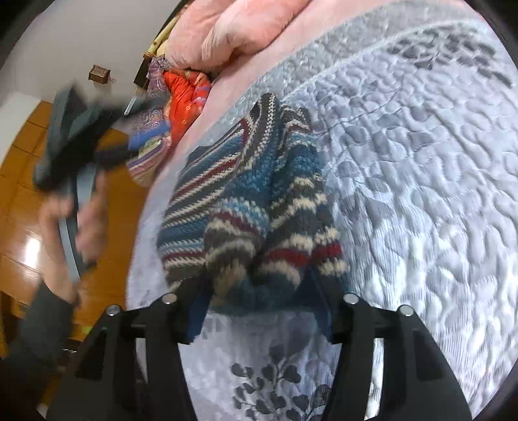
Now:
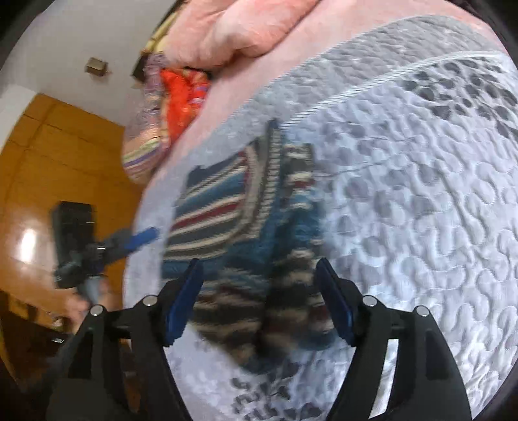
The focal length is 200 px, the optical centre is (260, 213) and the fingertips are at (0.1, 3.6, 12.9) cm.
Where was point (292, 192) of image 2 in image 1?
[288, 137]
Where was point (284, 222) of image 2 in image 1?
[281, 167]
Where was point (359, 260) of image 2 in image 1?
[366, 196]
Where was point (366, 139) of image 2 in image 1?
[358, 96]
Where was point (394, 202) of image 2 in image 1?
[392, 140]
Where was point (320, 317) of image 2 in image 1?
[330, 256]
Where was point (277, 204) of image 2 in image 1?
[273, 151]
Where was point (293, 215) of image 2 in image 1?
[290, 152]
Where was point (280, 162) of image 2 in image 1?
[275, 116]
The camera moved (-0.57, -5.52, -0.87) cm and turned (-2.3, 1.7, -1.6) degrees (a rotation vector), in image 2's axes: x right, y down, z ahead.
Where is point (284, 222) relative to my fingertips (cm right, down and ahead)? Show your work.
In image 1: (281, 167)
Lens distortion: small
Corrected for the turn = (281, 167) rotated by (2.3, -1.7, 1.6) degrees = (277, 159)
Disparity in y = 159 - 222 = -63 px
Pixels from centre = 159 - 213 = -54 px
Depth = (focal length * move down - pixels from centre * move ahead) / disparity = (200 * (-5.52) - (-54) * (-0.87)) / (-63) = (-1104 - 46.98) / (-63) = -1150.98 / (-63) = 18.3 cm
Right of the camera = (x - centre x) * depth / focal length = (284 - 260) * 18.3 / 200 = 2.2 cm
Down from the camera = (y - centre y) * depth / focal length = (222 - 213) * 18.3 / 200 = 0.8 cm
Offset = (right, down, depth) - fingertips = (2.2, 0.8, 18.3) - (0.1, 3.6, 12.9) = (2.1, -2.8, 5.4) cm
Between the fingers? no
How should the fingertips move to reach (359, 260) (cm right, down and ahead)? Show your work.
In image 1: (366, 196)
Lens distortion: too large to triangulate
Depth by eye ≈ 15.2 cm
Right of the camera ≈ 8.5 cm
Down from the camera ≈ 4.0 cm
Offset = (right, down, depth) - fingertips = (8.5, 4.0, 15.2) - (0.1, 3.6, 12.9) = (8.4, 0.4, 2.3) cm
Between the fingers? no
